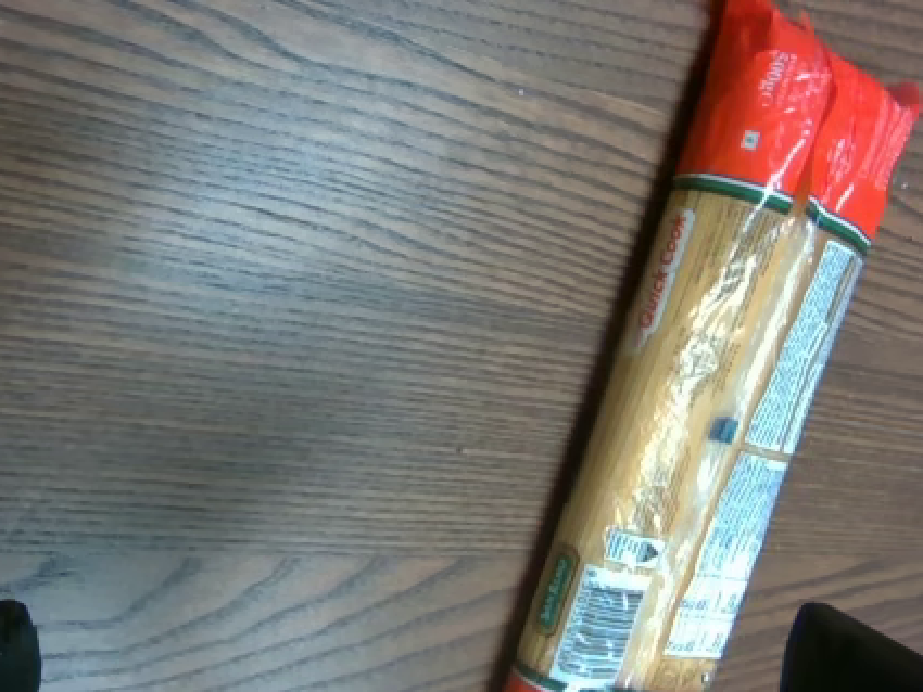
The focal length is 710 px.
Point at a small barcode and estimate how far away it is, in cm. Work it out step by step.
Pixel: (607, 604)
Endpoints: (581, 683), (616, 574)
Span in the image = √((616 − 581)² + (683 − 574)²) = 114 px
True span ≈ 4.2 cm
Distance from the camera = focal length × true span ÷ span in the image = 710 × 4.2 ÷ 114 = 26.2 cm
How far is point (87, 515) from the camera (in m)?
0.202
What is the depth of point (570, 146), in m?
0.231
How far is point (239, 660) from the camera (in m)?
0.230
